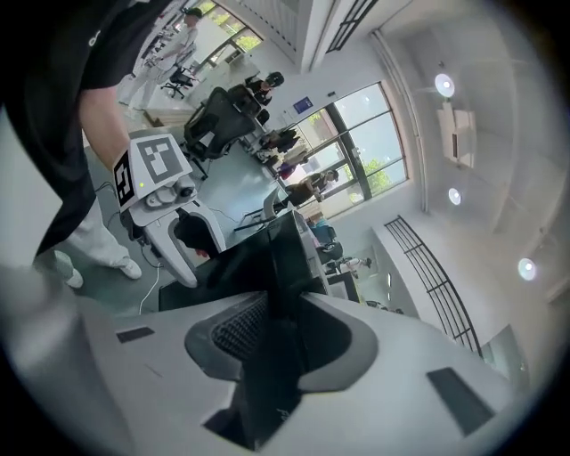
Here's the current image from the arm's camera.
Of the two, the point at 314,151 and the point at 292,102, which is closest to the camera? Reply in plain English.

The point at 314,151 and the point at 292,102 differ in depth, and the closer of them is the point at 292,102.

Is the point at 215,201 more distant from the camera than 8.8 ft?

no

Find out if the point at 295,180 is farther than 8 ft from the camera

yes

